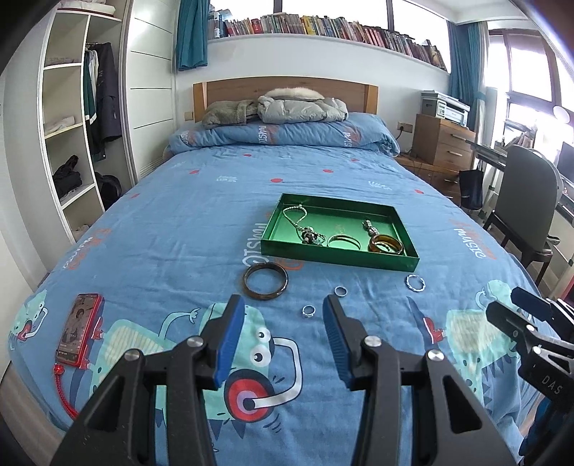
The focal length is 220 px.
the spot at (x=173, y=141) camera range (m)	1.221
depth at the spot at (x=313, y=256) (m)	0.391
the spot at (x=250, y=394) observed depth (m)	0.217
distance from camera to the spot at (x=311, y=174) (m)	0.803
